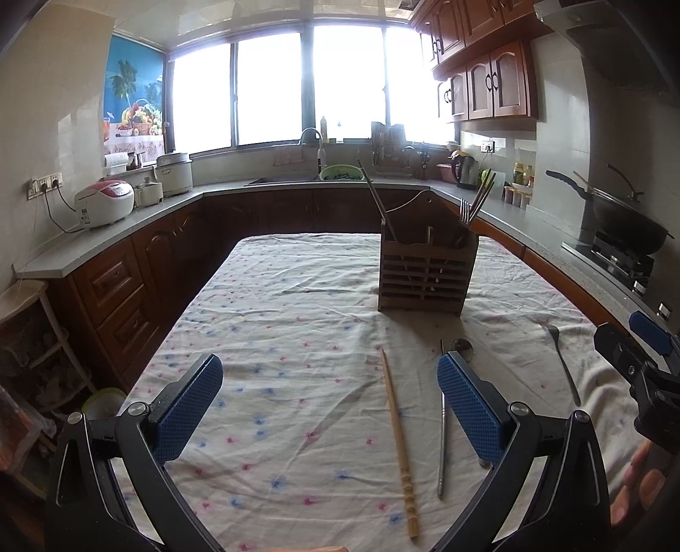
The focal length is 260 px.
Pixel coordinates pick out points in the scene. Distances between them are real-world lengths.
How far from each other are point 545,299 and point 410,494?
475 millimetres

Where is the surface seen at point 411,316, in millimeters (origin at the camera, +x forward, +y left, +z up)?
(393, -131, -59)

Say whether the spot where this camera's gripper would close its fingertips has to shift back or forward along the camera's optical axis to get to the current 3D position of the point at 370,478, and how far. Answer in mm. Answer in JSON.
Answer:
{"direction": "forward", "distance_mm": 48}

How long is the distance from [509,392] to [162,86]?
115.36 inches

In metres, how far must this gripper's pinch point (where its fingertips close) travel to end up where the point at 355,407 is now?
0.161

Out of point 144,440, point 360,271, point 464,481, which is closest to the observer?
point 144,440

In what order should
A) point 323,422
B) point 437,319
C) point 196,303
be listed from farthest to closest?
point 196,303
point 437,319
point 323,422

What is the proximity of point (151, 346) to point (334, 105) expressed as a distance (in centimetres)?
216.7

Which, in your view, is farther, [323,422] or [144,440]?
[323,422]

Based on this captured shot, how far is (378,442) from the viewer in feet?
0.696

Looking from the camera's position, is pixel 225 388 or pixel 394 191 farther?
pixel 394 191

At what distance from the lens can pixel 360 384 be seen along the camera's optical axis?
280 mm

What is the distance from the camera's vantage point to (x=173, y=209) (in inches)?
46.52

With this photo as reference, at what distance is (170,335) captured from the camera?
0.353 meters

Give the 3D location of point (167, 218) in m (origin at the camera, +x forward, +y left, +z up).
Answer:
(1.141, 0.819, 0.309)

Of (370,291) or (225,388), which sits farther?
(370,291)

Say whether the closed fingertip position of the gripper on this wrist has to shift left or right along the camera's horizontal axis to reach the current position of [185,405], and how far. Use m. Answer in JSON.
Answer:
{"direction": "left", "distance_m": 0.049}

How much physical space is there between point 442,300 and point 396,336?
0.102 m

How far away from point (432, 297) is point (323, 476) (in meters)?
0.303

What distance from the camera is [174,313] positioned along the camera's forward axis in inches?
48.47

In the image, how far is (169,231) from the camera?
1173 mm

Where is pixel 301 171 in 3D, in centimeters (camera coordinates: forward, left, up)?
(192.2, 20.1, 83.7)

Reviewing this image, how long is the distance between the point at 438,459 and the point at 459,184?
169.1 centimetres

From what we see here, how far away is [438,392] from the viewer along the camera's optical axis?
0.853ft

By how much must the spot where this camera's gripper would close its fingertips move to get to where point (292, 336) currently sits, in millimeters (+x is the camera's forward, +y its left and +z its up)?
(229, 49, -45)

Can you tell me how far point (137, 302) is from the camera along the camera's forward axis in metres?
0.924

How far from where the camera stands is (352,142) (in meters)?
1.827
